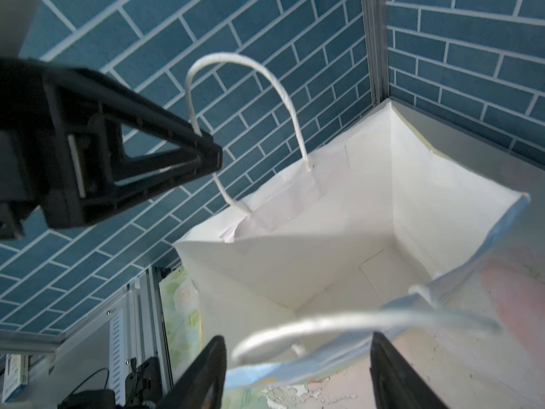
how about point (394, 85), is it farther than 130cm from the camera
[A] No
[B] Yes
A

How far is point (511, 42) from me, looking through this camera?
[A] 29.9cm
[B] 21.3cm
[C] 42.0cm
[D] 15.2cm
A

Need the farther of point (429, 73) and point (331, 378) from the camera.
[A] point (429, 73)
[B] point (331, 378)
A

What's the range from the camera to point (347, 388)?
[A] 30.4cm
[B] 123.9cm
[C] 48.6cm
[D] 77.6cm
A

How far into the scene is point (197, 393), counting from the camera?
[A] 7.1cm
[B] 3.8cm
A

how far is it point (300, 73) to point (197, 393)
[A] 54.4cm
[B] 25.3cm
A

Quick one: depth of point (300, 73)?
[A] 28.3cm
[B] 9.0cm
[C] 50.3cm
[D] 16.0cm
C

